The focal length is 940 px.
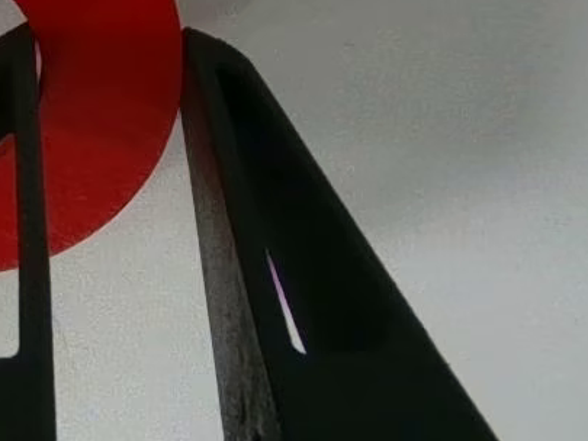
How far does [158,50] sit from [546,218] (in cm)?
6.8

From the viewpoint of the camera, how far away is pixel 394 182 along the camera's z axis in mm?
147

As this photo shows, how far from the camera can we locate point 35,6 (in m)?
0.11

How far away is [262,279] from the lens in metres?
0.09

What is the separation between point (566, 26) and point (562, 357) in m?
0.06

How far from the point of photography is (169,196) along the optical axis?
0.14 meters

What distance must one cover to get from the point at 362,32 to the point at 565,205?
4.2 cm

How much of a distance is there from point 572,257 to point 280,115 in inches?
2.65

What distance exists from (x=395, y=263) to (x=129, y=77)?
0.186 feet

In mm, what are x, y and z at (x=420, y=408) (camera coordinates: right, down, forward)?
(9, 14, 81)

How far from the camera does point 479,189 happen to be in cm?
15.0

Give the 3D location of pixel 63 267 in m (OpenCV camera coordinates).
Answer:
(-0.036, 0.008, 0.147)

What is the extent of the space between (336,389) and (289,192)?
27 millimetres

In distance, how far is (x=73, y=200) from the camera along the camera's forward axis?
12.6cm

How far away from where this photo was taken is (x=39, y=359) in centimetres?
8.0

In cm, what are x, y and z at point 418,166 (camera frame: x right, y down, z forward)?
(1.7, -0.8, 14.6)

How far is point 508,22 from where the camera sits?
0.14m

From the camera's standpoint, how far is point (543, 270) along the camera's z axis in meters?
0.16
